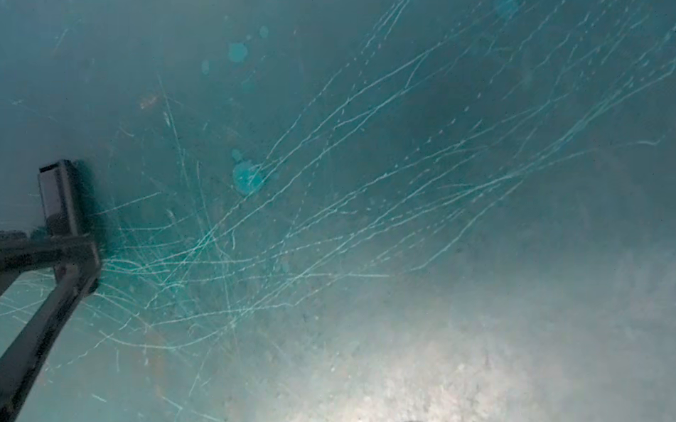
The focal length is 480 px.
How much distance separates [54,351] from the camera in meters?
0.220

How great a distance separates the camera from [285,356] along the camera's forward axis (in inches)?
7.39

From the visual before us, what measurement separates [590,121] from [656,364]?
0.073m

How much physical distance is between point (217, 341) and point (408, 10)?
0.140 meters

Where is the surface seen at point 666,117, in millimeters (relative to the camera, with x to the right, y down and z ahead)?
(99, -27, 151)

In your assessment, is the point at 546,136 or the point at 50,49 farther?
the point at 50,49

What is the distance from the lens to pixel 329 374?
183mm

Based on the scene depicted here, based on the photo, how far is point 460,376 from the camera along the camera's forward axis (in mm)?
171

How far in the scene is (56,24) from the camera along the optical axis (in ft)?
0.693

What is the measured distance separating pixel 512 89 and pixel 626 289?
0.069 m

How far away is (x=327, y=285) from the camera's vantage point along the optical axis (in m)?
0.182

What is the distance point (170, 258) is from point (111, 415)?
7.5cm

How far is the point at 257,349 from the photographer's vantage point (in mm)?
191

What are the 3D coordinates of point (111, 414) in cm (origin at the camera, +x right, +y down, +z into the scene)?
(-10.2, 8.5, 21.1)

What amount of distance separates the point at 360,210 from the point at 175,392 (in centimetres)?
10.9

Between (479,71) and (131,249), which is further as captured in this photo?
(131,249)

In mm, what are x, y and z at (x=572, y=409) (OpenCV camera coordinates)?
(75, 60, 162)

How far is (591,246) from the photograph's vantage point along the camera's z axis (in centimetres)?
15.8

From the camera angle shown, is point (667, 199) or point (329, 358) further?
point (329, 358)

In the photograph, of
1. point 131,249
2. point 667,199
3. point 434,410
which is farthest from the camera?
point 131,249

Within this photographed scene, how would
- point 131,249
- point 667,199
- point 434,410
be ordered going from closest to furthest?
1. point 667,199
2. point 434,410
3. point 131,249

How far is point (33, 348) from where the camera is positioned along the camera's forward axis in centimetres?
16.9

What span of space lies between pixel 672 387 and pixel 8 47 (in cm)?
29.6
